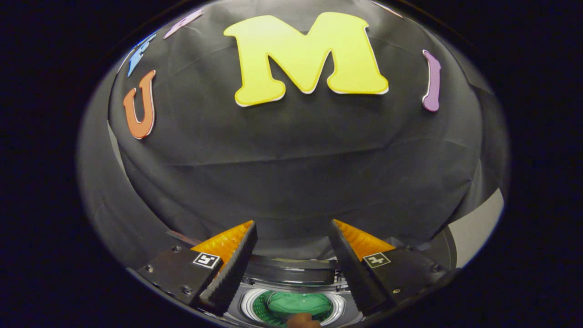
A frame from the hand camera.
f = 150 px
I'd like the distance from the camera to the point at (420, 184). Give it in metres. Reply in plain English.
Close to 0.424 m.

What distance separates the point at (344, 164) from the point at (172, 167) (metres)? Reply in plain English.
approx 0.592 m

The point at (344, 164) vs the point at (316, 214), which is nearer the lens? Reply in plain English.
It's the point at (344, 164).

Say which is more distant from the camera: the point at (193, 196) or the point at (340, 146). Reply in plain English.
Probably the point at (193, 196).

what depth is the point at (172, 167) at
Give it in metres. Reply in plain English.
0.418 m or so.

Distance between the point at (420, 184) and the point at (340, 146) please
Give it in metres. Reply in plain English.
approx 0.390 m

